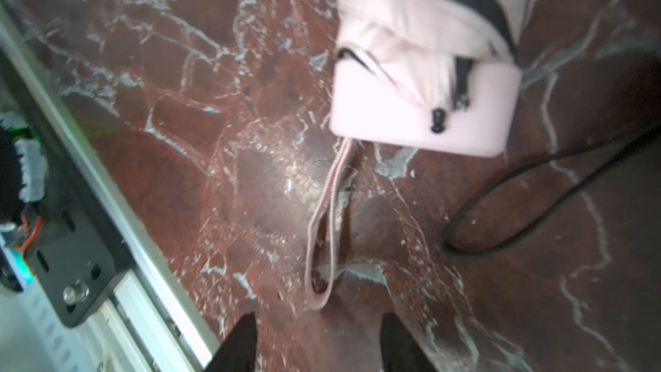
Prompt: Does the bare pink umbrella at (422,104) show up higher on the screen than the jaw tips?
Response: Yes

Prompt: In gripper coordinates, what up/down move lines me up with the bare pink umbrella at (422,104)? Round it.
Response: Up 7 centimeters

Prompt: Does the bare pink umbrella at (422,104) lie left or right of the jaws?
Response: Right

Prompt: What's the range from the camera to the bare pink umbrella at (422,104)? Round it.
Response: 7 centimeters

